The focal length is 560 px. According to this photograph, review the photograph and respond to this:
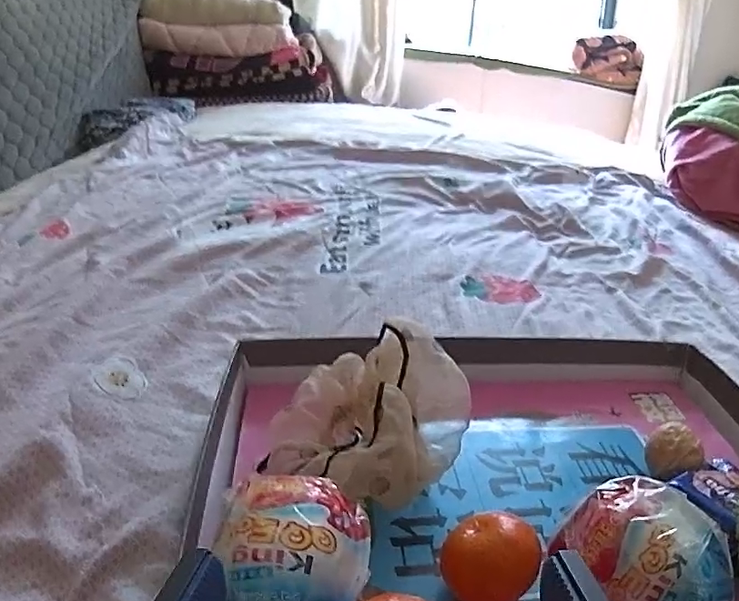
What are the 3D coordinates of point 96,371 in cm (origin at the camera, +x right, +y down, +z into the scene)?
(-16.8, 3.7, 31.5)

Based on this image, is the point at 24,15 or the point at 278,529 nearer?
the point at 278,529

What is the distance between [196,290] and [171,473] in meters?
0.205

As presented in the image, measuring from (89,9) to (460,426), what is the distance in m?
1.517

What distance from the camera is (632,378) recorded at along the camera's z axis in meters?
0.350

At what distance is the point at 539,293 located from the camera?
1.599ft

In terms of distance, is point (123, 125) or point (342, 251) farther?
point (123, 125)

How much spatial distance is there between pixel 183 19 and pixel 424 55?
1.415 meters

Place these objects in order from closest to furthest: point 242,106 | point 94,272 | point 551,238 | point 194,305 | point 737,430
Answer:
point 737,430
point 194,305
point 94,272
point 551,238
point 242,106

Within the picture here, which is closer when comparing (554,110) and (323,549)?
(323,549)

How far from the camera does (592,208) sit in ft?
2.448

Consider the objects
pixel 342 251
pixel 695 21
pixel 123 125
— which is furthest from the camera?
pixel 695 21

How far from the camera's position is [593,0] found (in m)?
3.124

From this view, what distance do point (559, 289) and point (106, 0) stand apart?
4.950 ft

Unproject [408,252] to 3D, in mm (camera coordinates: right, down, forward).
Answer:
(36, -46, 533)

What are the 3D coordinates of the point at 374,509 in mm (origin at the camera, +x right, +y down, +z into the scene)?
(2, 93, 239)

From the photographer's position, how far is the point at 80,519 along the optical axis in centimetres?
22.1

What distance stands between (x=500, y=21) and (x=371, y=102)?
1.362 meters

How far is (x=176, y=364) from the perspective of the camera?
1.119ft

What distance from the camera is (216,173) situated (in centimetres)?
75.7

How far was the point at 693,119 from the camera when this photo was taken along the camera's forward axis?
0.952m

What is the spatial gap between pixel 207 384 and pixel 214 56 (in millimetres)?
1700

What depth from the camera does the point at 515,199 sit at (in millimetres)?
703
